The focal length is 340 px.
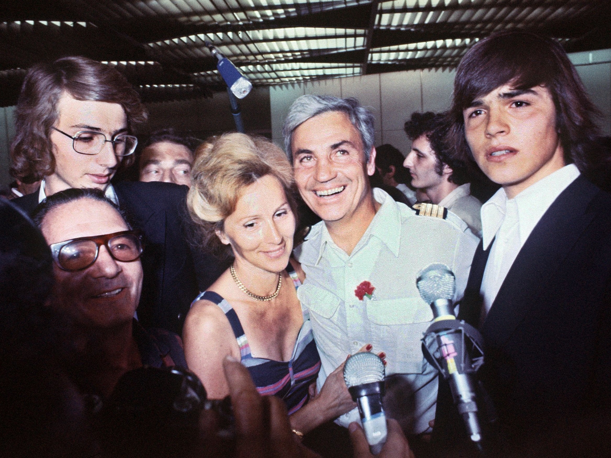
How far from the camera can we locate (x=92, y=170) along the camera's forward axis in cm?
75

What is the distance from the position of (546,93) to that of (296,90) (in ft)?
4.93

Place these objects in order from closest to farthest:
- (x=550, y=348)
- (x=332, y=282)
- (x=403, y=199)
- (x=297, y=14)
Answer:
1. (x=550, y=348)
2. (x=332, y=282)
3. (x=403, y=199)
4. (x=297, y=14)

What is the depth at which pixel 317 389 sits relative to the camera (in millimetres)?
1118

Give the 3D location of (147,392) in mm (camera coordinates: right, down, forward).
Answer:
(-232, 241, 498)

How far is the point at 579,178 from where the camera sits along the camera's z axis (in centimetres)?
72

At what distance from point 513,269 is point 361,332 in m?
0.49

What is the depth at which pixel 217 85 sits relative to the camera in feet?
9.96

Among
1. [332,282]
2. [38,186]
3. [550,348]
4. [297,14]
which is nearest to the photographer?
[550,348]

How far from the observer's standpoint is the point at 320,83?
2.54 metres

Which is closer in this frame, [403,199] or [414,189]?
[403,199]

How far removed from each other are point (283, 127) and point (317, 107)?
0.65 ft

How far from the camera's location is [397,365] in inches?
41.0

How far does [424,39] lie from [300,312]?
4.14 feet

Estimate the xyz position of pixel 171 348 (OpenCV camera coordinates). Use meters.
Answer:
(-0.31, 0.28, 0.78)

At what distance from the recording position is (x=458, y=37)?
132 centimetres

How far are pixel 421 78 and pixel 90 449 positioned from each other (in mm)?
3413

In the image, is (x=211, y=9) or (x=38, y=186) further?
(x=211, y=9)

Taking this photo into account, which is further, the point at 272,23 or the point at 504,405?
the point at 272,23

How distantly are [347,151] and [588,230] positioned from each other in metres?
0.70

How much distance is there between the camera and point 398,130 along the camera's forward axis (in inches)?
183

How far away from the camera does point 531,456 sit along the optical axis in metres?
0.73

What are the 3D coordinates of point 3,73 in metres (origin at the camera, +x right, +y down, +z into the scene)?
(-0.88, -0.45, 0.99)
